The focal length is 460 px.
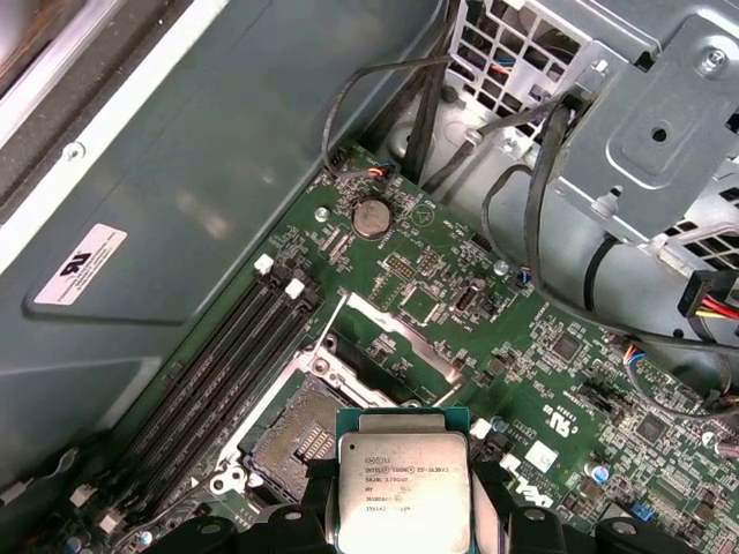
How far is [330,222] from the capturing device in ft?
0.822

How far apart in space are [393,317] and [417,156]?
9.4 centimetres

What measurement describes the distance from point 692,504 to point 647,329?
8.9 centimetres

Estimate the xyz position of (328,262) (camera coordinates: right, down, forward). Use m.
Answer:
(-0.022, -0.011, 0.248)

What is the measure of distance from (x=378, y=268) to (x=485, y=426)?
0.096m

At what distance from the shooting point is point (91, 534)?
0.238 metres

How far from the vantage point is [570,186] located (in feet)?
0.538

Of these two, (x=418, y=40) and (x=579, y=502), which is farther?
(x=418, y=40)

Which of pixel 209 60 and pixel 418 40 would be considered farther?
pixel 418 40

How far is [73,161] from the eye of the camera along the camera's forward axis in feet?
0.336

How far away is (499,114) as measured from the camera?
0.842 ft

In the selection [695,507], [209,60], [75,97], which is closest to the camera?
[75,97]

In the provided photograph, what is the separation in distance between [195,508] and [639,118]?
10.62 inches

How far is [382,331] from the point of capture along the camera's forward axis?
0.797ft

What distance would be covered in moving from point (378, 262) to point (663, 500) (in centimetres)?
18.9

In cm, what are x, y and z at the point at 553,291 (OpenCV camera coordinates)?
(9.4, 0.4, 23.1)

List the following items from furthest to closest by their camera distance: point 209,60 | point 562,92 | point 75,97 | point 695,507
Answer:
1. point 695,507
2. point 562,92
3. point 209,60
4. point 75,97

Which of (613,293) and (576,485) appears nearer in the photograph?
(576,485)

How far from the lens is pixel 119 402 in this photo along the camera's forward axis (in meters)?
0.240

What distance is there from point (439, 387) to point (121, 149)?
18.0 cm

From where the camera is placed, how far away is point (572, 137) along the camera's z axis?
0.166 m

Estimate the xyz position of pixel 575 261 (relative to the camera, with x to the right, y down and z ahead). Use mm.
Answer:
(115, -12, 253)

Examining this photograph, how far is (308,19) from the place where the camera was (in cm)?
15.7
